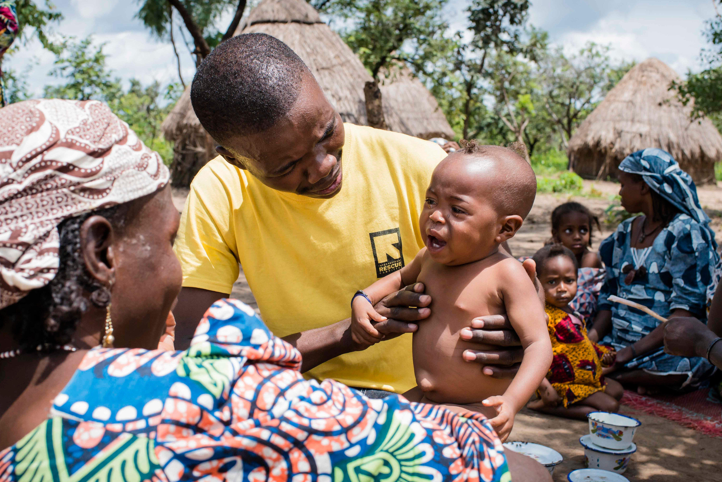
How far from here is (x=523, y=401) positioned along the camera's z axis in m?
1.87

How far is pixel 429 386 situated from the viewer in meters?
2.22

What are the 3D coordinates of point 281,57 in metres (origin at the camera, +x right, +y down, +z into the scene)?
(-0.26, -0.60, 2.05)

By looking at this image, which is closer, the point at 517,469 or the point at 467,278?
the point at 517,469

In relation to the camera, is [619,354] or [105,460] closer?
[105,460]

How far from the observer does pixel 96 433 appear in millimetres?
1086

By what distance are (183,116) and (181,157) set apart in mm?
1921

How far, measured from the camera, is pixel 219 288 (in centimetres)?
236

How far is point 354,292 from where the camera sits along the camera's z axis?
95.3 inches

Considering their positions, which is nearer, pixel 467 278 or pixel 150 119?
pixel 467 278

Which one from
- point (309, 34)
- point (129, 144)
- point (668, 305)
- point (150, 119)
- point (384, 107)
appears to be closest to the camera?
point (129, 144)

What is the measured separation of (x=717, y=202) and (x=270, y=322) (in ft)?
53.4

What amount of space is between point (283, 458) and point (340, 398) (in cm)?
15

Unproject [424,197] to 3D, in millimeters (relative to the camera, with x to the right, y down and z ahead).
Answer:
(247, -170, 2419)

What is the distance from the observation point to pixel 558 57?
29220 mm

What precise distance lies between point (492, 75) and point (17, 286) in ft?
65.0

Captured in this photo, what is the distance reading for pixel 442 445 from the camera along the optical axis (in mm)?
1174

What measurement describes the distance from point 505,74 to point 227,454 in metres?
20.9

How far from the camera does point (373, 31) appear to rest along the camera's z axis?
1233 cm

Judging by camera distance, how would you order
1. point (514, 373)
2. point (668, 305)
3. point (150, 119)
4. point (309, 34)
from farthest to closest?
point (150, 119) > point (309, 34) > point (668, 305) > point (514, 373)

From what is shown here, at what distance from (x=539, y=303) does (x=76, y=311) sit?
4.94 ft

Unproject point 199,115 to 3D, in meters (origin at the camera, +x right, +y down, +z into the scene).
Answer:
(-0.55, -0.43, 2.15)

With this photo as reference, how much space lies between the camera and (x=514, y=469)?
124cm
